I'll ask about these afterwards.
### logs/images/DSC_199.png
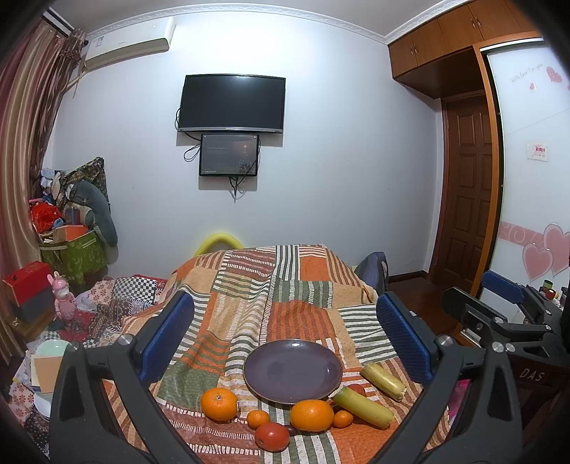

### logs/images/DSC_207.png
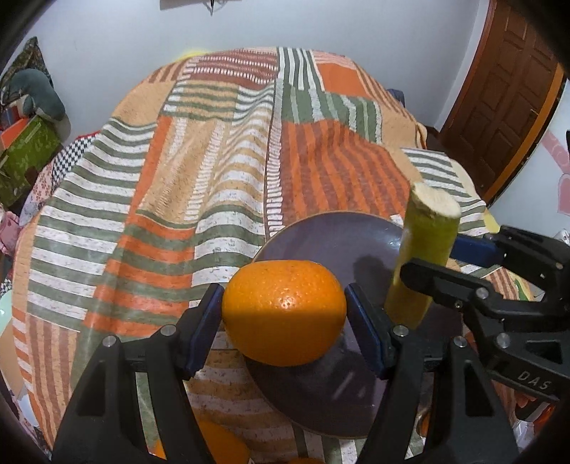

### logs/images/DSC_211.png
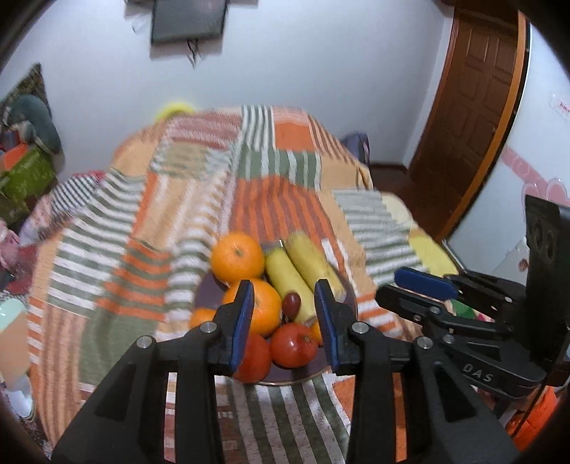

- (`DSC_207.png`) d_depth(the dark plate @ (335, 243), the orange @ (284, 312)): 10.5 cm
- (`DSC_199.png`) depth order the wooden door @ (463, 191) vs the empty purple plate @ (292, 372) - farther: the wooden door
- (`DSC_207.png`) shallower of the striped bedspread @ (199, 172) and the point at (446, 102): the striped bedspread @ (199, 172)
